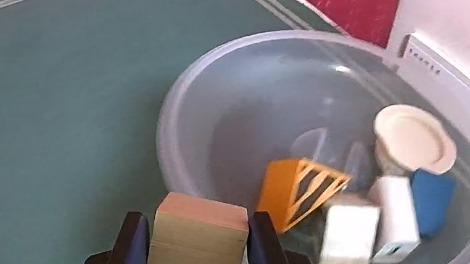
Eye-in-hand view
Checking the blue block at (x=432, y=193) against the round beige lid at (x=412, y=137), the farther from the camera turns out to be the round beige lid.
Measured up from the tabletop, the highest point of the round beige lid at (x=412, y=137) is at 2.5 cm.
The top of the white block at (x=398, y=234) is 3.3 cm above the tabletop.
